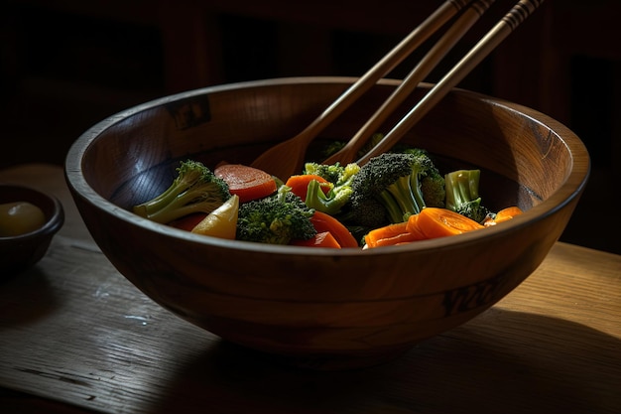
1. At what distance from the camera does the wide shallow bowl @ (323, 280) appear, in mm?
Roughly 611 mm.
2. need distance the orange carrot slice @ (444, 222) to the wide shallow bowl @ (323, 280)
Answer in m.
Best guess: 0.110 m.
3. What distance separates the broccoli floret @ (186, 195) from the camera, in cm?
I'd estimate 75.6 cm.
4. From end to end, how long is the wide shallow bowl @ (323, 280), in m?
Probably 0.242 m.
